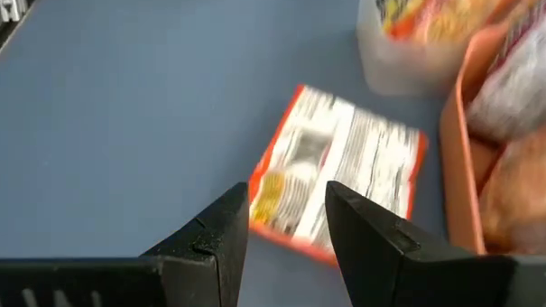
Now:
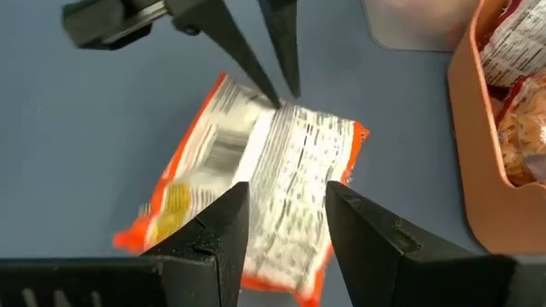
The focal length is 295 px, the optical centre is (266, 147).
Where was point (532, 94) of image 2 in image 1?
[517, 160]
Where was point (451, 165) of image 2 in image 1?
[440, 221]
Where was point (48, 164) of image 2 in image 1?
[54, 217]
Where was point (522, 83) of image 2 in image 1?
[506, 146]
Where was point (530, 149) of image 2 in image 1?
[511, 216]
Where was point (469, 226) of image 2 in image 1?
hidden
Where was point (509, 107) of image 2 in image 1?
[493, 170]
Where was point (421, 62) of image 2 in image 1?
[415, 110]
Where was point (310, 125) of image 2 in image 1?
moved
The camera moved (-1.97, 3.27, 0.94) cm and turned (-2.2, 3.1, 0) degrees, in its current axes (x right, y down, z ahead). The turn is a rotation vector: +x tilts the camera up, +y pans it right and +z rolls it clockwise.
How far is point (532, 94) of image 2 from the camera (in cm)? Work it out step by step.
Same point in image 1: (517, 160)
Lens distortion: small
Corrected for the turn = (517, 160) rotated by (2.2, -3.1, 0) degrees = (490, 148)
Disparity in y = 148 - 94 = 54 px
Pixels from centre = 148 - 147 = 1 px
Depth = (focal length * move down - pixels from centre * move ahead) / disparity = (295 * 3.27 - 1 * 0.94) / 54 = (964.65 - 0.94) / 54 = 963.71 / 54 = 17.8 cm
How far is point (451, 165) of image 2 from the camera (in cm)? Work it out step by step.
Same point in image 1: (440, 221)
Lens distortion: small
Corrected for the turn = (440, 221) rotated by (2.2, -3.1, 0) degrees = (418, 207)
Disparity in y = 207 - 165 = 42 px
Pixels from centre = 207 - 147 = 60 px
Depth = (focal length * move down - pixels from centre * move ahead) / disparity = (295 * 3.27 - 60 * 0.94) / 42 = (964.65 - 56.4) / 42 = 908.25 / 42 = 21.6 cm
